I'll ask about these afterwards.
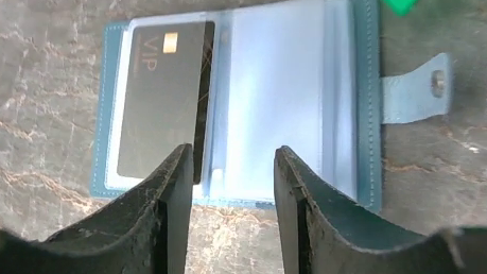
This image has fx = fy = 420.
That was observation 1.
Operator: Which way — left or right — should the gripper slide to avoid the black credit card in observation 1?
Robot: Right
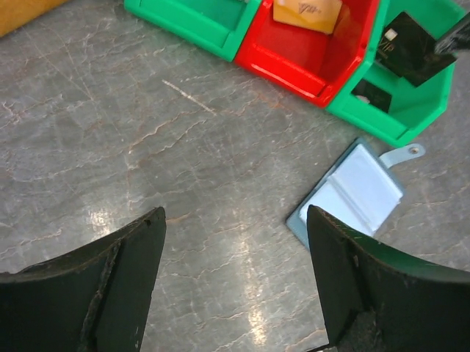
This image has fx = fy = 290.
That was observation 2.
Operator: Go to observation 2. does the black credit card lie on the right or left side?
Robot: Right
